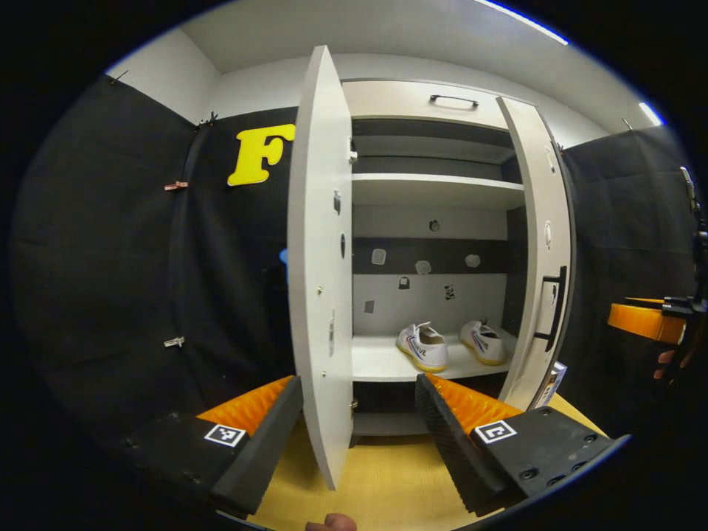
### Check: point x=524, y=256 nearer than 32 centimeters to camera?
no

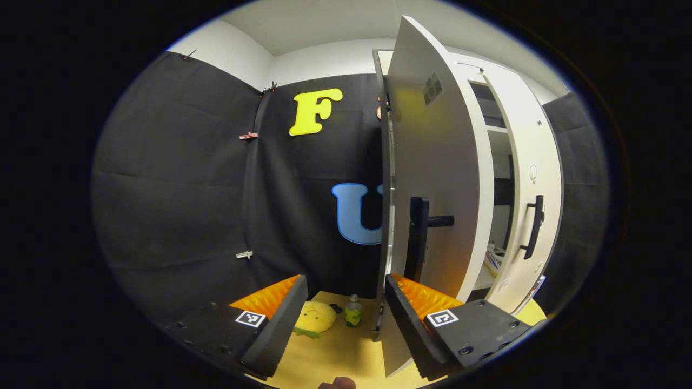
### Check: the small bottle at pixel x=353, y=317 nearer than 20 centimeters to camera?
no

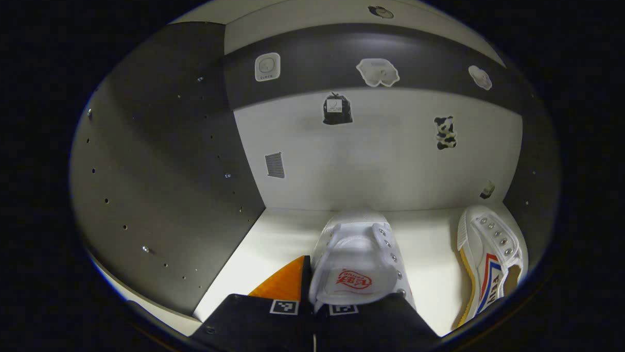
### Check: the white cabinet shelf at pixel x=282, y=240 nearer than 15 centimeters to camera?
no

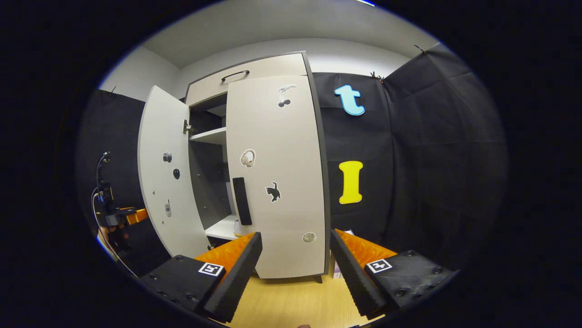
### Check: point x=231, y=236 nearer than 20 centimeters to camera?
no

